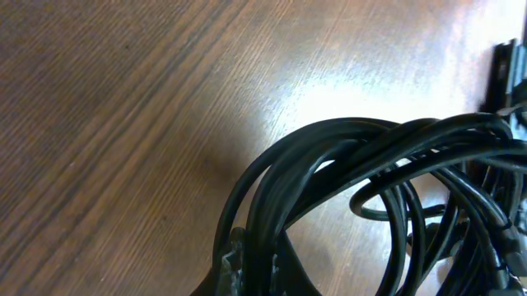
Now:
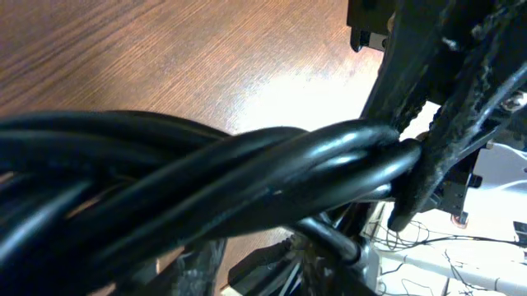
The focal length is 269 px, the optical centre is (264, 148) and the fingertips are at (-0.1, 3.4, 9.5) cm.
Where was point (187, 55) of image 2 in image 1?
[298, 62]
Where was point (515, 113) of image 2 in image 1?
out of view
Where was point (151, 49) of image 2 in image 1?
[255, 65]
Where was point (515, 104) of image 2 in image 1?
out of view
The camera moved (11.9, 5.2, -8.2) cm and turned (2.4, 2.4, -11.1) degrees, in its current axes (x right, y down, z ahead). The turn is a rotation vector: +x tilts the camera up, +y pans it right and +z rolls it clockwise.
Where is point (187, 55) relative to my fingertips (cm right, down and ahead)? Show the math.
In image 1: (298, 62)
Lens distortion: small
Corrected for the turn = (298, 62) rotated by (-2.4, -2.4, 11.1) degrees = (301, 82)
Parallax in x = 301 − 187 = 114 px
Pixels from centre = 301 − 264 = 37 px
Depth = (focal length × move right − pixels from centre × move ahead) ÷ parallax = (269 × 11.9 − 37 × (-8.2)) ÷ 114 = (3201.1 − (-303.4)) ÷ 114 = 3504.5 ÷ 114 = 30.7 cm
Right of the camera = (x − centre x) × depth ÷ focal length = (187 − 264) × 30.7 ÷ 269 = -8.8 cm
Down from the camera = (y − centre y) × depth ÷ focal length = (55 − 148) × 30.7 ÷ 269 = -10.6 cm
Offset = (right, down, depth) − fingertips = (-8.8, -10.6, 30.7) − (-0.1, 3.4, 9.5) = (-8.7, -14.0, 21.2) cm
Is that point where the fingertips would close? no
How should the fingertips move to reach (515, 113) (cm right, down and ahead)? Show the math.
In image 1: out of view, so can't triangulate
Depth by eye ≈ 8.9 cm
Right of the camera ≈ 8.5 cm
Down from the camera ≈ -1.2 cm
Offset = (right, down, depth) − fingertips = (8.5, -1.2, 8.9) − (-0.1, 3.4, 9.5) = (8.6, -4.6, -0.6) cm
Is that point where the fingertips would close? no
